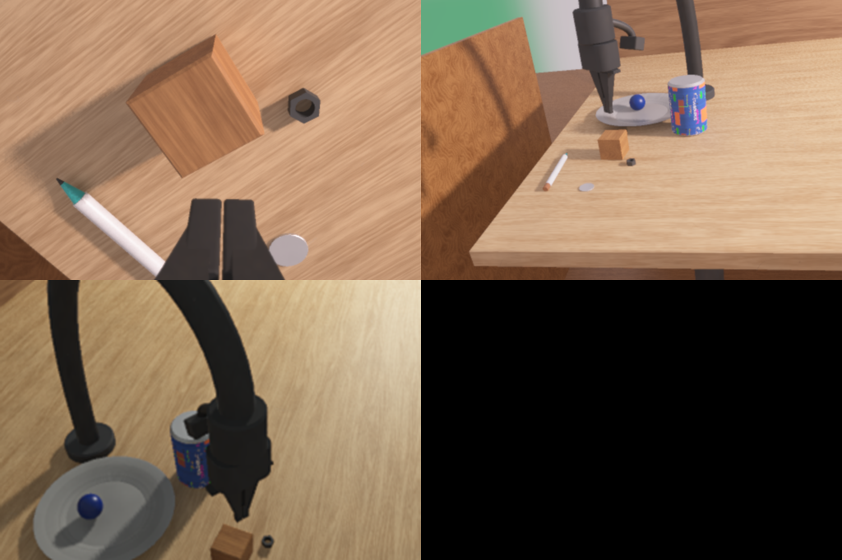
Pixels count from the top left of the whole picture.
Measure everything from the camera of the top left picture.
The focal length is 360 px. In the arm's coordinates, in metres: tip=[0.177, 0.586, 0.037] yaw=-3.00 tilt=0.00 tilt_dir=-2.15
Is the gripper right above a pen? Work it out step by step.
Pen: pixel (114, 229)
Going straight down, the gripper lands at: (224, 137)
Error right in the image ~ -0.065 m
Error up in the image ~ -0.081 m
Image right, in the arm's axes = (cos(yaw), sin(yaw)) = (cos(-3.00), sin(-3.00)) = (-0.990, -0.141)
Image up, in the arm's axes = (-sin(yaw), cos(yaw)) = (0.141, -0.990)
Move = error right * image right + error up * image up = -0.065 * (-0.990, -0.141) + (-0.081) * (0.141, -0.990) = (0.053, 0.089) m
New position = tip + move = (0.177, 0.586) + (0.053, 0.089) = (0.230, 0.675) m
Distance to move = sqrt(0.053**2 + 0.089**2) = 0.104 m
Lined up (within 0.02 m)? 0.104 >= 0.02, so no
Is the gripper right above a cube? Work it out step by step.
Cube: pixel (197, 107)
Going straight down, the gripper lands at: (224, 137)
Error right in the image ~ -0.011 m
Error up in the image ~ 0.015 m
Image right, in the arm's axes = (cos(yaw), sin(yaw)) = (cos(-3.00), sin(-3.00)) = (-0.990, -0.141)
Image up, in the arm's axes = (-sin(yaw), cos(yaw)) = (0.141, -0.990)
Move = error right * image right + error up * image up = -0.011 * (-0.990, -0.141) + 0.015 * (0.141, -0.990) = (0.013, -0.013) m
New position = tip + move = (0.177, 0.586) + (0.013, -0.013) = (0.190, 0.573) m
Distance to move = sqrt(0.013**2 + (-0.013)**2) = 0.018 m
Lined up (within 0.02 m)? 0.018 < 0.02, so yes
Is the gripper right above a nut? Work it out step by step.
Nut: pixel (307, 113)
Going straight down, the gripper lands at: (224, 137)
Error right in the image ~ 0.046 m
Error up in the image ~ -0.004 m
Image right, in the arm's axes = (cos(yaw), sin(yaw)) = (cos(-3.00), sin(-3.00)) = (-0.990, -0.141)
Image up, in the arm's axes = (-sin(yaw), cos(yaw)) = (0.141, -0.990)
Move = error right * image right + error up * image up = 0.046 * (-0.990, -0.141) + (-0.004) * (0.141, -0.990) = (-0.046, -0.003) m
New position = tip + move = (0.177, 0.586) + (-0.046, -0.003) = (0.131, 0.583) m
Distance to move = sqrt((-0.046)**2 + (-0.003)**2) = 0.046 m
Lined up (within 0.02 m)? 0.046 >= 0.02, so no
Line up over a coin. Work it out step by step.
Coin: pixel (289, 250)
Going straight down, the gripper lands at: (224, 137)
Error right in the image ~ 0.044 m
Error up in the image ~ -0.100 m
Image right, in the arm's axes = (cos(yaw), sin(yaw)) = (cos(-3.00), sin(-3.00)) = (-0.990, -0.141)
Image up, in the arm's axes = (-sin(yaw), cos(yaw)) = (0.141, -0.990)
Move = error right * image right + error up * image up = 0.044 * (-0.990, -0.141) + (-0.100) * (0.141, -0.990) = (-0.058, 0.093) m
New position = tip + move = (0.177, 0.586) + (-0.058, 0.093) = (0.119, 0.679) m
Distance to move = sqrt((-0.058)**2 + 0.093**2) = 0.110 m
Lined up already (within 0.02 m)? 0.110 >= 0.02, so no
